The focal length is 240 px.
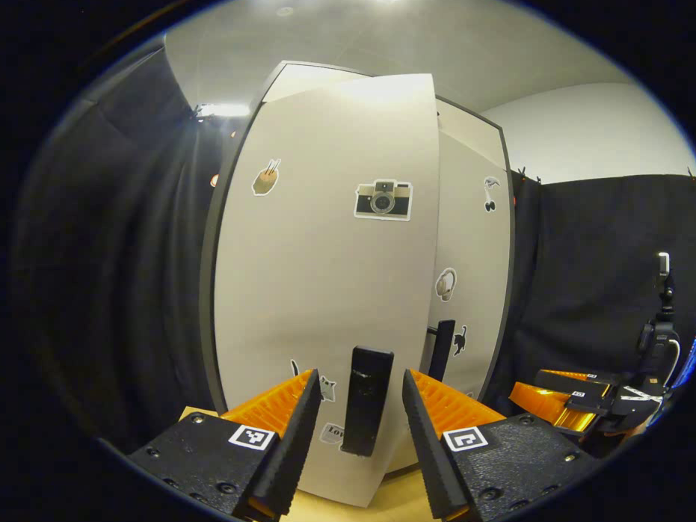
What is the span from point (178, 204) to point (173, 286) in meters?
0.289

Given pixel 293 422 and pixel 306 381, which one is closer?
pixel 293 422

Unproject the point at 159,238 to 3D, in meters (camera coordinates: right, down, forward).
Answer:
(-0.574, -0.082, 0.558)

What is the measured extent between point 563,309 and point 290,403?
72.8 centimetres

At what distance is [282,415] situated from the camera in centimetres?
8.7

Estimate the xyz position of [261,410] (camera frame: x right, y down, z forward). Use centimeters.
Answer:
(-4.3, 8.0, 8.7)

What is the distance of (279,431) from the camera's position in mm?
73

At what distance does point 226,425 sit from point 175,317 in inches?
26.89

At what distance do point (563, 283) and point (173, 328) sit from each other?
3.769ft

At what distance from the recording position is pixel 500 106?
151.7cm

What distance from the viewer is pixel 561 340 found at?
1.421 ft

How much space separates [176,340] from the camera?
21.36 inches

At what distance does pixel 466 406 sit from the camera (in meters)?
0.086

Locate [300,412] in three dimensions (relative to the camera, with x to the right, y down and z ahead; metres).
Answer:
(-0.024, 0.080, 0.090)

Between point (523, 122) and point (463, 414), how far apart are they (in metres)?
2.449

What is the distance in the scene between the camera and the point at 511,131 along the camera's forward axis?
147.8 cm

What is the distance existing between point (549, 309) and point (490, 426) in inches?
26.59

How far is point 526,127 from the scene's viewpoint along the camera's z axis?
1.320m

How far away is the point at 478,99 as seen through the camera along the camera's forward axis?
1.531 m
